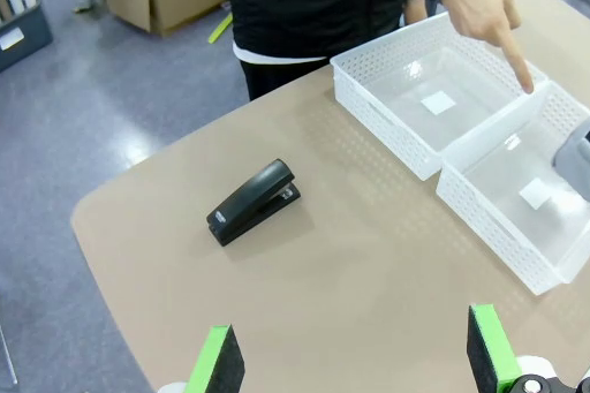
Sweeping your eyes across this photo in one direction, from which side, right or left, should you start so that the white label @ (13,36) is seen before the black stapler @ (269,191)?
A) right
B) left
B
After a vertical flip (top swapped with bottom), which half of the image would the white label @ (13,36) be in, right or left?
A) right
B) left
B
If the image were displayed upside down on a monitor, which of the white label @ (13,36) or the black stapler @ (269,191) would a viewer see further up the screen?
A) the white label
B) the black stapler
B
Were both items moved onto the same ray from the camera without changing their distances, which would be the occluded one, the white label @ (13,36) or the black stapler @ (269,191)?
A) the black stapler
B) the white label
B
